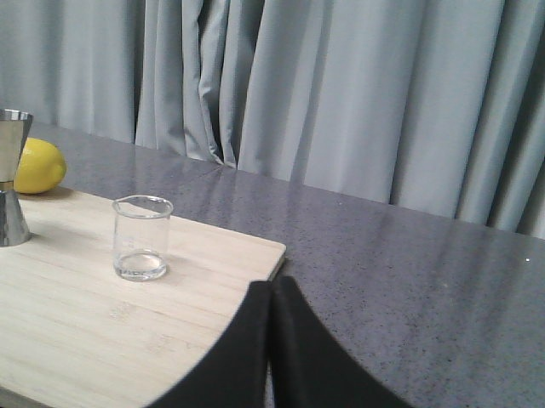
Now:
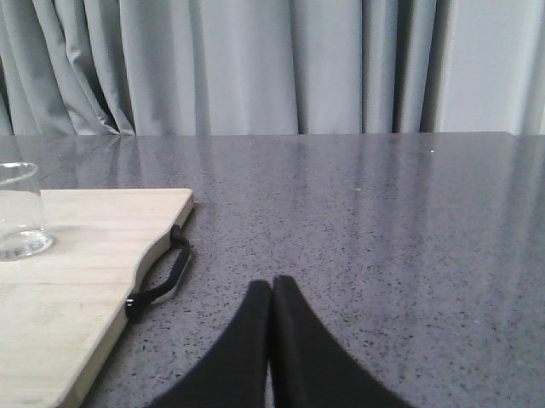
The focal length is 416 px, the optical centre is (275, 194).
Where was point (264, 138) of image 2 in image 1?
[354, 201]
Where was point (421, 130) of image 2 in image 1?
[518, 231]
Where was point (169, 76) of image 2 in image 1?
[280, 123]
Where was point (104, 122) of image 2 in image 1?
[213, 152]
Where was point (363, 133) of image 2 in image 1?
[456, 218]
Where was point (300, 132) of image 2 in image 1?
[390, 201]
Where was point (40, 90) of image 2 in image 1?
[167, 112]
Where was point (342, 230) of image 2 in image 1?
[424, 329]
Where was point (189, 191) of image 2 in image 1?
[283, 247]
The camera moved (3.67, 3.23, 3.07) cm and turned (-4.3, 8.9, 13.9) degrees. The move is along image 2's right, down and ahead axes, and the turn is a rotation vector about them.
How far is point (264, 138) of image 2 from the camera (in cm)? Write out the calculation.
Same point in image 1: (354, 201)
Lens distortion: small
With the camera's turn undone = (354, 201) rotated by (4.3, -8.9, -13.9) degrees = (285, 159)
Shift in x = 285 - 264 = 21 px
Pixels from centre = 285 - 275 = 10 px
Depth = (focal length * move right - pixels from centre * move ahead) / shift = (416 * 3.67 - 10 * 3.07) / 21 = (1526.72 - 30.7) / 21 = 1496.02 / 21 = 71.2 cm
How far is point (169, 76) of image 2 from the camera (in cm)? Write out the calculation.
Same point in image 1: (280, 123)
Lens distortion: small
With the camera's turn undone = (280, 123) rotated by (4.3, -8.9, -13.9) degrees = (193, 98)
Shift in x = 193 - 169 = 24 px
Pixels from centre = 193 - 275 = -82 px
Depth = (focal length * move right - pixels from centre * move ahead) / shift = (416 * 3.67 - (-82) * 3.07) / 24 = (1526.72 - (-251.74)) / 24 = 1778.46 / 24 = 74.1 cm
